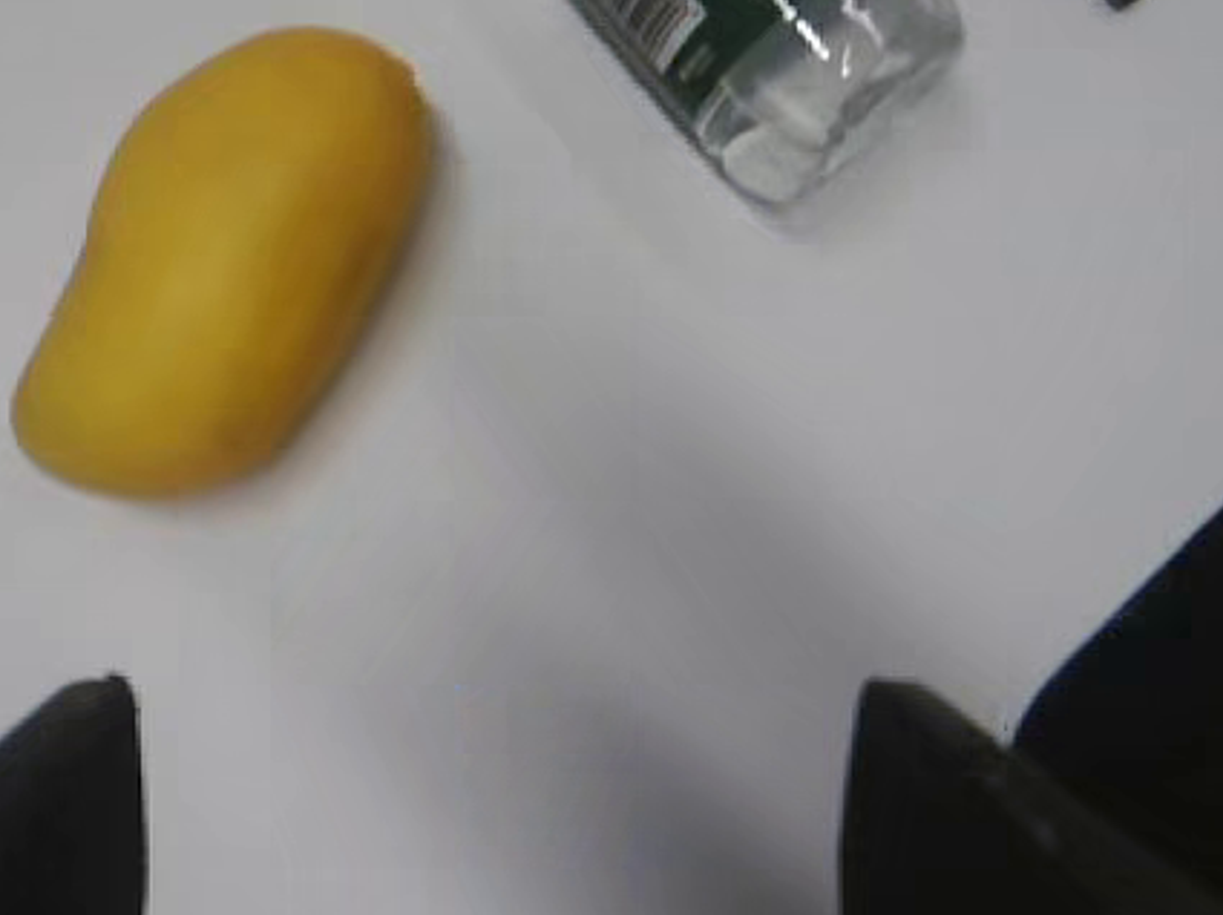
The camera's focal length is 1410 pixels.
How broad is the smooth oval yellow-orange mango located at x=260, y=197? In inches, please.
About 2.5 inches.

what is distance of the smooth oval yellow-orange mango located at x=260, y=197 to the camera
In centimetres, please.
About 29.5 centimetres.

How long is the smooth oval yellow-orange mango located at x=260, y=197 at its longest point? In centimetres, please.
About 11.0 centimetres.

